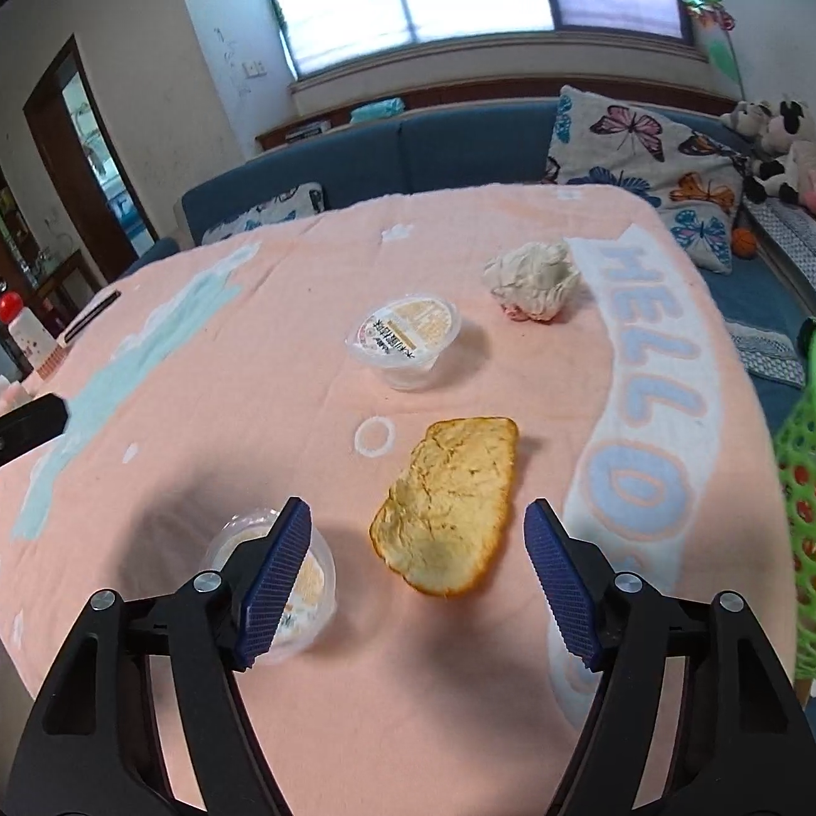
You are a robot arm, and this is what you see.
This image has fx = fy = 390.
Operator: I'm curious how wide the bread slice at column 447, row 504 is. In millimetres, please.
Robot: About 55 millimetres.
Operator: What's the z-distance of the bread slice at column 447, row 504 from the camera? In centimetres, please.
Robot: Somewhere near 16.9 centimetres.
